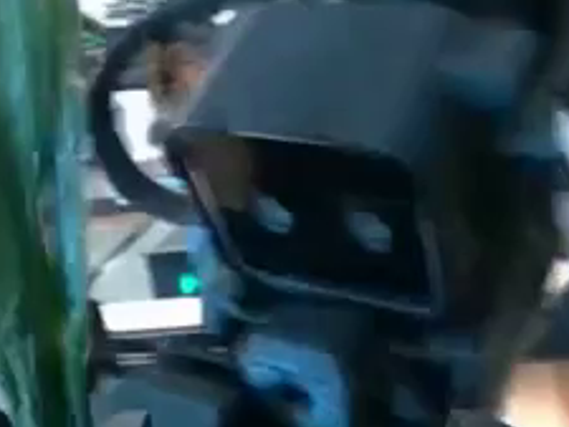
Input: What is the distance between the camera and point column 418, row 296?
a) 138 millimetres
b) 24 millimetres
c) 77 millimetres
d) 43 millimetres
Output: a)
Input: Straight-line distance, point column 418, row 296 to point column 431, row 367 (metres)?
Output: 0.013 metres
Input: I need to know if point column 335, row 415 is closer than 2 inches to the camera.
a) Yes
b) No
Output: b)
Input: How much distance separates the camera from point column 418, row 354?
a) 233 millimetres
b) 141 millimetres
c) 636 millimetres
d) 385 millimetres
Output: b)
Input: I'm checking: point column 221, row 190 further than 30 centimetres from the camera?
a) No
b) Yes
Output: a)
